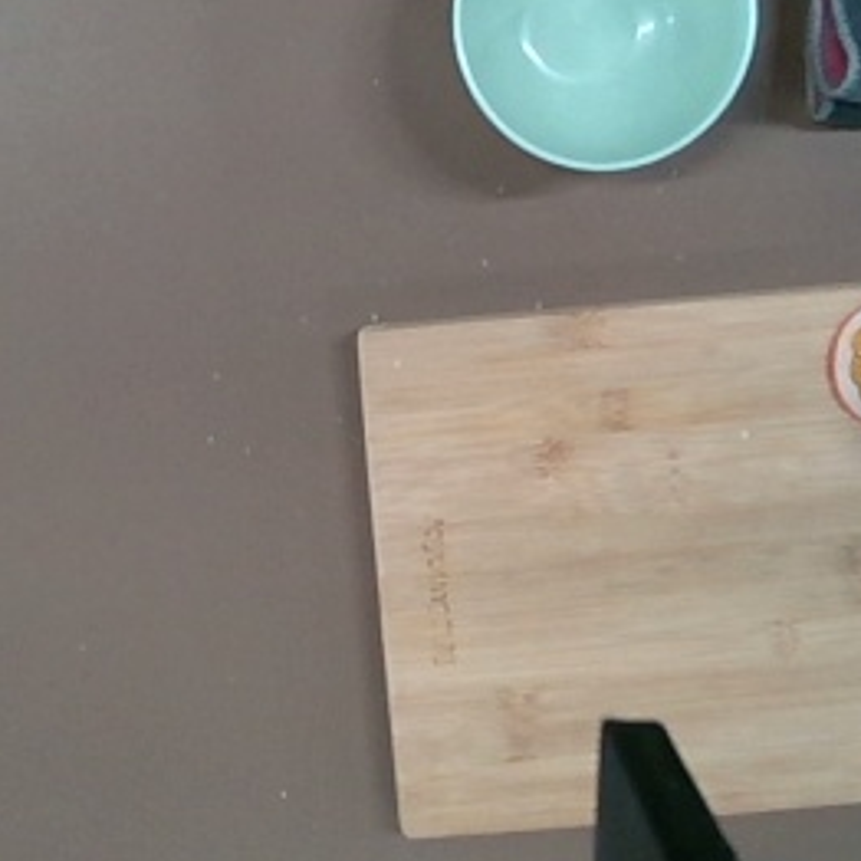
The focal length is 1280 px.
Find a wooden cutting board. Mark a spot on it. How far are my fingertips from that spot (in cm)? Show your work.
Where the fingertips would meet: at (236, 751), depth ≈ 16.4 cm
Wooden cutting board: at (635, 514), depth ≈ 56.3 cm
Ahead = object depth - fingertip depth = 56.3 - 16.4 = 39.9 cm
Right of the fingertips ≈ 15.0 cm
Down from the fingertips ≈ 4.0 cm
Straight-line distance = √(ahead² + right² + down²) = √(39.9² + 15.0² + 4.0²) = 42.8 cm
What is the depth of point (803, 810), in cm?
58.8
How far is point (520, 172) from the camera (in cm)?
56.1
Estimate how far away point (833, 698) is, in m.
0.57
